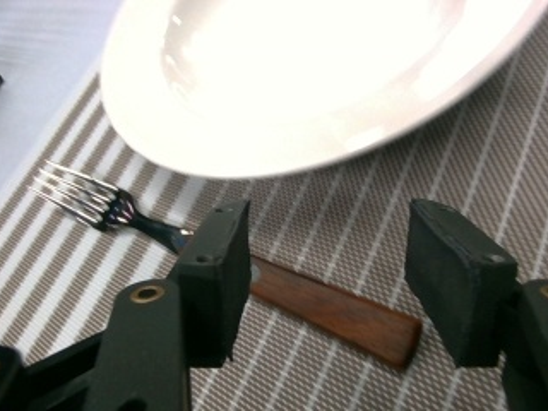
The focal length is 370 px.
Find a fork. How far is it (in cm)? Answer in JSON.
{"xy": [98, 202], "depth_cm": 19.5}
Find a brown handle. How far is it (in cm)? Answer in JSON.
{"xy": [375, 329], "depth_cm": 12.1}
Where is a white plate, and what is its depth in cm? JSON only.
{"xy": [257, 88], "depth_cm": 18.7}
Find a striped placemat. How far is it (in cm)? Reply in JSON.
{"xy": [507, 158], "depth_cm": 13.8}
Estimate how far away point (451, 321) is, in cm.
7.5
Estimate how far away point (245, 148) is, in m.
0.138
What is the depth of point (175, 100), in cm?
17.5
